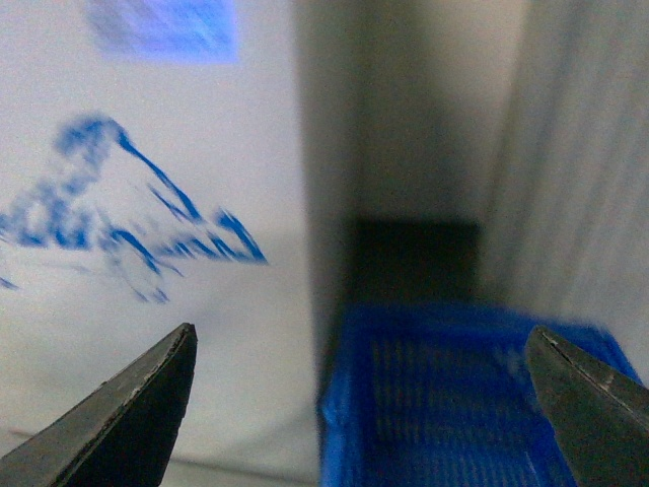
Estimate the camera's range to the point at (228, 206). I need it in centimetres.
28.4cm.

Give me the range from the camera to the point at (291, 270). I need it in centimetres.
31.2cm.

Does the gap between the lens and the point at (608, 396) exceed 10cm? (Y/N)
N.

